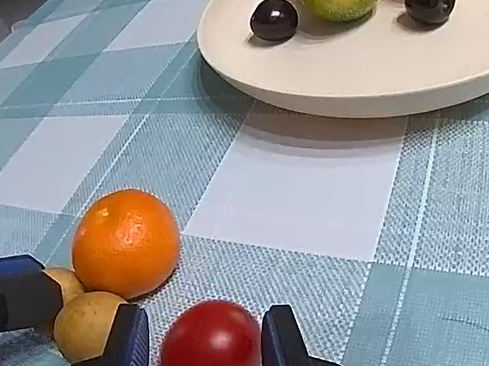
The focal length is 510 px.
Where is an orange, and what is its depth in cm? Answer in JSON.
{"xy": [126, 241], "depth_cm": 16.8}
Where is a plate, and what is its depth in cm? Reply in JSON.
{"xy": [381, 63], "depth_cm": 22.1}
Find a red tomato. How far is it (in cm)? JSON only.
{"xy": [212, 344], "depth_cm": 12.9}
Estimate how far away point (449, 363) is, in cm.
12.5
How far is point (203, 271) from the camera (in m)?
0.183
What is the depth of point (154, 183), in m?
0.230
